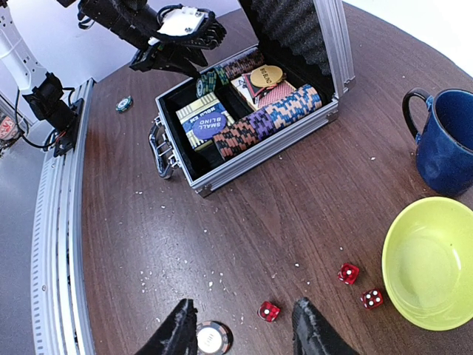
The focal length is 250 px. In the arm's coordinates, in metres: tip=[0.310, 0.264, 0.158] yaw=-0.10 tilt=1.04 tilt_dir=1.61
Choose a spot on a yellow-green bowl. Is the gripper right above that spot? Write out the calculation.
Yellow-green bowl: at (427, 251)
Spot straight below the gripper: (280, 319)
Offset right in the image ≈ 0.152 m
Offset up in the image ≈ 0.038 m
Image right, in the arm's axes = (cos(yaw), sin(yaw)) = (cos(-0.10), sin(-0.10)) = (0.995, -0.100)
Image up, in the arm's axes = (-sin(yaw), cos(yaw)) = (0.100, 0.995)
Move = offset right × image right + offset up × image up = 0.152 × (0.995, -0.100) + 0.038 × (0.100, 0.995) = (0.155, 0.023) m
New position = tip + move = (0.310, 0.264) + (0.155, 0.023) = (0.465, 0.287) m
Distance to move = √(0.155² + 0.023²) = 0.157 m
Lined up (within 0.02 m)? 0.157 ≥ 0.02, so no
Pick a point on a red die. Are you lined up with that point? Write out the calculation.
Red die: at (268, 310)
Spot straight below the gripper: (280, 319)
Offset right in the image ≈ -0.009 m
Offset up in the image ≈ 0.007 m
Image right, in the arm's axes = (cos(yaw), sin(yaw)) = (cos(-0.10), sin(-0.10)) = (0.995, -0.100)
Image up, in the arm's axes = (-sin(yaw), cos(yaw)) = (0.100, 0.995)
Move = offset right × image right + offset up × image up = -0.009 × (0.995, -0.100) + 0.007 × (0.100, 0.995) = (-0.008, 0.008) m
New position = tip + move = (0.310, 0.264) + (-0.008, 0.008) = (0.302, 0.272) m
Distance to move = √((-0.008)² + 0.008²) = 0.011 m
Lined up (within 0.02 m)? 0.011 < 0.02, so yes
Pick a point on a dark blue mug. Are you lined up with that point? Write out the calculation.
Dark blue mug: at (444, 157)
Spot straight below the gripper: (280, 319)
Offset right in the image ≈ 0.177 m
Offset up in the image ≈ 0.108 m
Image right, in the arm's axes = (cos(yaw), sin(yaw)) = (cos(-0.10), sin(-0.10)) = (0.995, -0.100)
Image up, in the arm's axes = (-sin(yaw), cos(yaw)) = (0.100, 0.995)
Move = offset right × image right + offset up × image up = 0.177 × (0.995, -0.100) + 0.108 × (0.100, 0.995) = (0.187, 0.090) m
New position = tip + move = (0.310, 0.264) + (0.187, 0.090) = (0.497, 0.354) m
Distance to move = √(0.187² + 0.090²) = 0.208 m
Lined up (within 0.02 m)? 0.208 ≥ 0.02, so no
